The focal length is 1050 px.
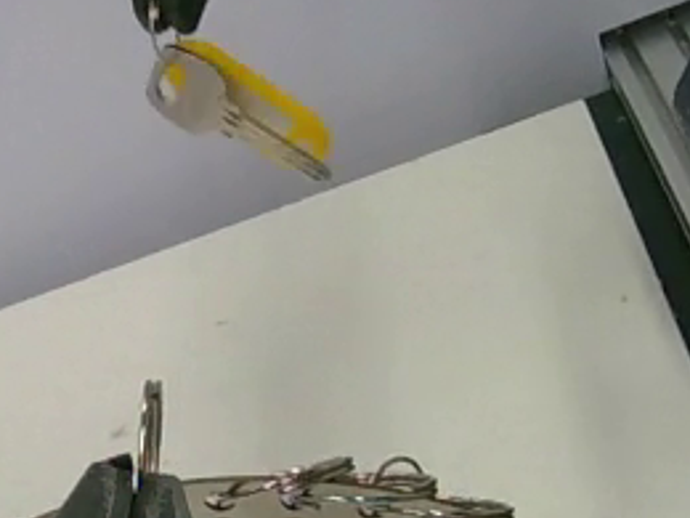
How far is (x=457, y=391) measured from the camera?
554 mm

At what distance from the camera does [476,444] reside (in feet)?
1.71

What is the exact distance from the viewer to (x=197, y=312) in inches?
27.25

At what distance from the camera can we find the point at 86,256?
2.737 feet

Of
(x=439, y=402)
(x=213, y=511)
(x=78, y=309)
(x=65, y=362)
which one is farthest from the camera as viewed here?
(x=78, y=309)

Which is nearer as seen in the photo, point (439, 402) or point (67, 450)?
point (439, 402)

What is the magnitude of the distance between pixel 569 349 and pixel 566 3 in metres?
0.28

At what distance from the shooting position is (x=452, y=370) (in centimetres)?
56.8

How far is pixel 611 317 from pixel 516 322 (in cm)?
4.9

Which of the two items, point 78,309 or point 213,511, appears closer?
point 213,511

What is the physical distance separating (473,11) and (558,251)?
20.3 centimetres

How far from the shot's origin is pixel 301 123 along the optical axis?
281 mm

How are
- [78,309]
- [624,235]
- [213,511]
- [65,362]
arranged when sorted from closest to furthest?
[213,511] < [624,235] < [65,362] < [78,309]

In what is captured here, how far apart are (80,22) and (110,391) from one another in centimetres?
25.7

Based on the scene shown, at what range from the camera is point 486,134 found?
72.7 centimetres

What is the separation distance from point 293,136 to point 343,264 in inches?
15.62

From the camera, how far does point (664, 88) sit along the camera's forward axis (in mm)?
696

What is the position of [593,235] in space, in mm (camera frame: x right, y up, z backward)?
(135, 11, -613)

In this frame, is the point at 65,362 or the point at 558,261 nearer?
the point at 558,261

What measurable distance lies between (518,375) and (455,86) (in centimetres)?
28.0

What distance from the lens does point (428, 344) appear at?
59.1 centimetres

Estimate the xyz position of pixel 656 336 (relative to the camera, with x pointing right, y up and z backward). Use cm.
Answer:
(15.0, -3.9, -54.0)

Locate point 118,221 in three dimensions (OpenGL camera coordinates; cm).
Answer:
(-17.9, 3.0, -81.7)
